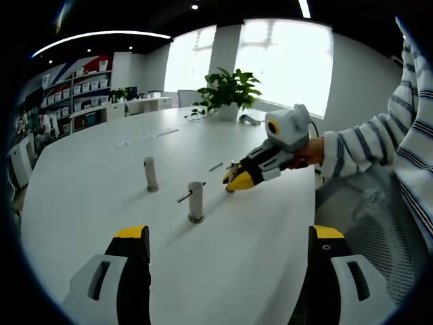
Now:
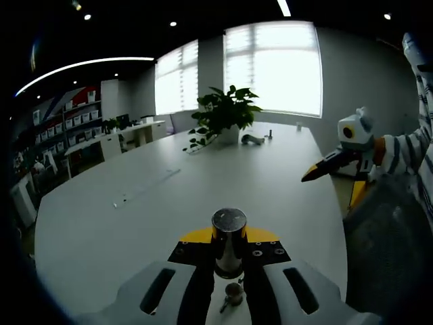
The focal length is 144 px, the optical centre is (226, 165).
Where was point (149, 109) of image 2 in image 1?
[158, 85]
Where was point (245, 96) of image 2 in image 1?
[249, 80]
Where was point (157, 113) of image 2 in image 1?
[165, 90]
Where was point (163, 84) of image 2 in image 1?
[175, 63]
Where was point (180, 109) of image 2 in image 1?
[189, 88]
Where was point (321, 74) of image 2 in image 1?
[330, 78]
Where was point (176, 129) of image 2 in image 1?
[181, 106]
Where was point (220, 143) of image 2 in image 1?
[219, 117]
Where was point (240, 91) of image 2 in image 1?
[244, 75]
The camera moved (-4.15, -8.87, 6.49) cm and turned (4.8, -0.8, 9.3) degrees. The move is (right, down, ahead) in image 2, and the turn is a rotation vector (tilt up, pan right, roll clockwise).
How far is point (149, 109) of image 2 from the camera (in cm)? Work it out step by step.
In image 1: (158, 85)
Lens distortion: too large to triangulate
Depth by eye ≈ 388.0 cm
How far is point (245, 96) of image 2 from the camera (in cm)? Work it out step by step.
In image 1: (249, 80)
Lens distortion: too large to triangulate
Depth by eye ≈ 75.2 cm
